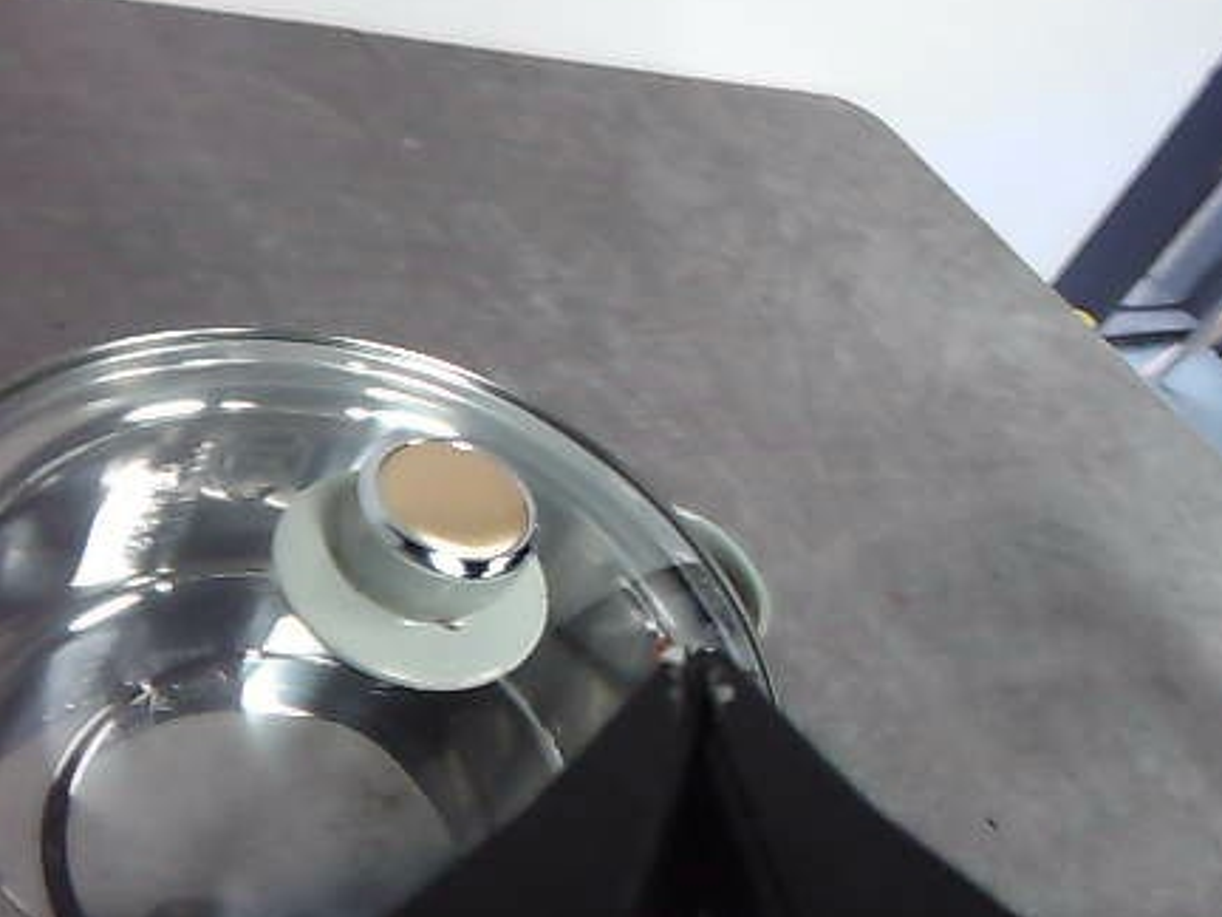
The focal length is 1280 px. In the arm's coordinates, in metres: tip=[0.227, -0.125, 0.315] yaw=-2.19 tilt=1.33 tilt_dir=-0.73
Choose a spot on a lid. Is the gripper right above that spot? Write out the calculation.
Lid: pixel (114, 575)
Going straight down, the gripper lands: below the picture
Error right in the picture ~ -0.090 m
Error up in the picture ~ 0.192 m
Picture right, in the arm's axes = (cos(yaw), sin(yaw)) = (cos(-2.19), sin(-2.19)) = (-0.580, -0.814)
Picture up, in the arm's axes = (-sin(yaw), cos(yaw)) = (0.814, -0.580)
Move = error right * picture right + error up * picture up = -0.090 * (-0.580, -0.814) + 0.192 * (0.814, -0.580) = (0.208, -0.038) m
New position = tip + move = (0.227, -0.125) + (0.208, -0.038) = (0.435, -0.163) m
Distance to move = sqrt(0.208**2 + (-0.038)**2) = 0.211 m
Lined up (within 0.02 m)? 0.211 >= 0.02, so no
